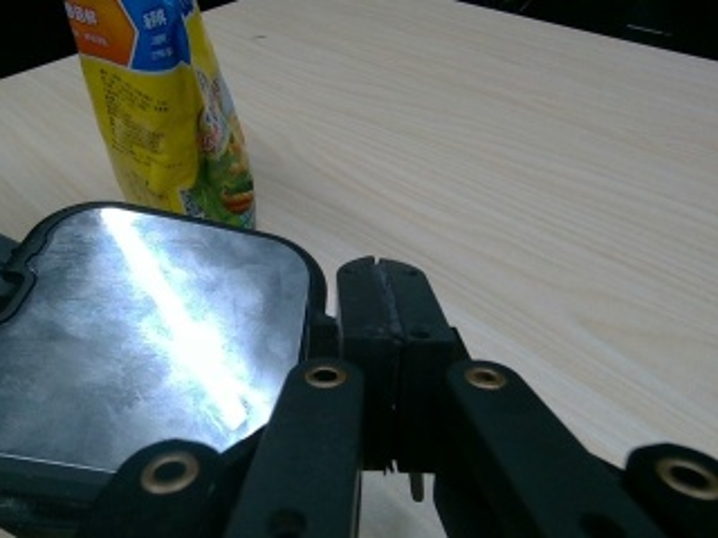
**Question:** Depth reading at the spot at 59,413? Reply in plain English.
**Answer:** It's 97 millimetres away.

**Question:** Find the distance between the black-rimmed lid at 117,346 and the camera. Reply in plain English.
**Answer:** About 109 millimetres from the camera.

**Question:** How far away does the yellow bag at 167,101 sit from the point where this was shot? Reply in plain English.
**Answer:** I'd estimate 187 millimetres.

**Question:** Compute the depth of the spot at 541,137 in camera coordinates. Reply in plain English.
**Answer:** The camera is 348 millimetres from the spot at 541,137.

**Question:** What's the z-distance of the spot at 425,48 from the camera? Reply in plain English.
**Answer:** Its depth is about 460 millimetres.

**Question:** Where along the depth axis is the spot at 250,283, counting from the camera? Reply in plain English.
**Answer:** About 106 millimetres from the camera.

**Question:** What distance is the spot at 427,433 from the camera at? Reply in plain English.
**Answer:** 81 millimetres from the camera.

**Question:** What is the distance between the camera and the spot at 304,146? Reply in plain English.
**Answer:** Estimated at 339 millimetres.

